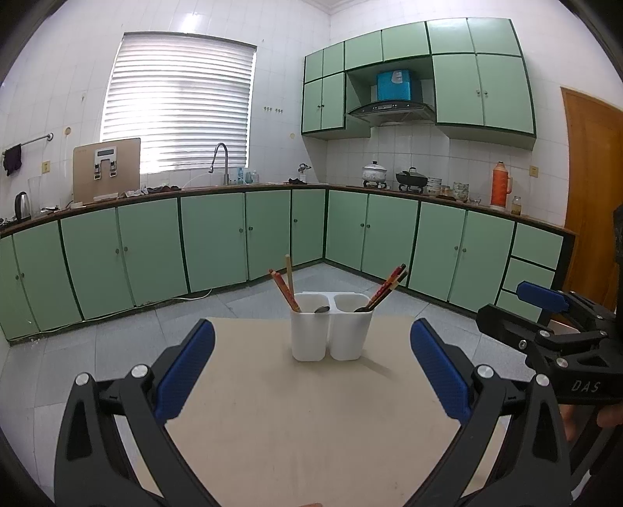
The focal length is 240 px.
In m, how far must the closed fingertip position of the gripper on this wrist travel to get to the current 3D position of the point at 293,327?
0.299

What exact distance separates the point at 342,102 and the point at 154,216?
191.4 centimetres

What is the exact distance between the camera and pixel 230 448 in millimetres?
239

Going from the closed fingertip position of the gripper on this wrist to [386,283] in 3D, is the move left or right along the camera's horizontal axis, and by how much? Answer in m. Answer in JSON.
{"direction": "right", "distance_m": 0.121}

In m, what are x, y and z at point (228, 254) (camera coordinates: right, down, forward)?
(-0.613, -0.015, 1.671)

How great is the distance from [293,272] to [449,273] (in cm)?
133.6

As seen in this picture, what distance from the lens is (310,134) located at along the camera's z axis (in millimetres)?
2471

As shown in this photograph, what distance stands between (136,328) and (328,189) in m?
1.969

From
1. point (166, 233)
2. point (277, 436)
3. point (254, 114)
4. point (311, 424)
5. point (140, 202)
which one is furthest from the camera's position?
point (254, 114)

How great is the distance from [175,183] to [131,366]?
1490mm

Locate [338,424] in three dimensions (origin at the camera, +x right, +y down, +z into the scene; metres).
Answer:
(0.039, 0.255, 0.296)

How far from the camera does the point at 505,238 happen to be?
45.63 inches

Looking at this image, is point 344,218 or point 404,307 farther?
point 344,218

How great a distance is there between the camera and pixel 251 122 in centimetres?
204.6

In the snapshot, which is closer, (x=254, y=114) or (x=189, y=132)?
(x=189, y=132)

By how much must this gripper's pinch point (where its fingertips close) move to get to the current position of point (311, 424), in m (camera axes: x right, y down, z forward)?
(-0.002, 0.218, 0.165)

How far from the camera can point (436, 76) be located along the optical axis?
1.252 metres

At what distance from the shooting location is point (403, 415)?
30.5cm

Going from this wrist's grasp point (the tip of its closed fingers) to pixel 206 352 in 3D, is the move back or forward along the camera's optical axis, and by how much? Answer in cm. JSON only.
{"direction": "back", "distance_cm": 2.8}

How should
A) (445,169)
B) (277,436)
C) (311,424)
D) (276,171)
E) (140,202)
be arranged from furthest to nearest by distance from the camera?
(276,171)
(445,169)
(140,202)
(311,424)
(277,436)

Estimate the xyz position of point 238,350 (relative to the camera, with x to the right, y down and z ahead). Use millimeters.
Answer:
(-154, 195, 453)

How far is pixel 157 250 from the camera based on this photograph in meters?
1.309

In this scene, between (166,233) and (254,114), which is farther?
(254,114)

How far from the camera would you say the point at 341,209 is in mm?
2150

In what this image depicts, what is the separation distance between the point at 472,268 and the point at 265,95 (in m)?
2.437

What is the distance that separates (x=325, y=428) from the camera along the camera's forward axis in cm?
29.0

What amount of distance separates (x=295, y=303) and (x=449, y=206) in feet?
4.828
